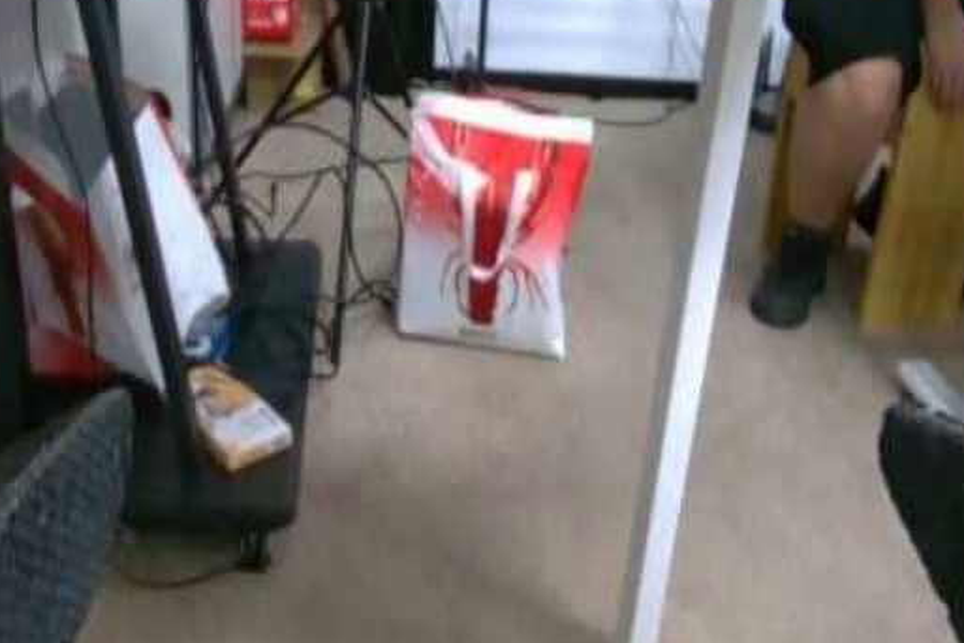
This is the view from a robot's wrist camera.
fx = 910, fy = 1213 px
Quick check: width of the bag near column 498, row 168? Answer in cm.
26.6 cm

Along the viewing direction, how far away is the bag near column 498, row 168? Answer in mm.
1455 mm

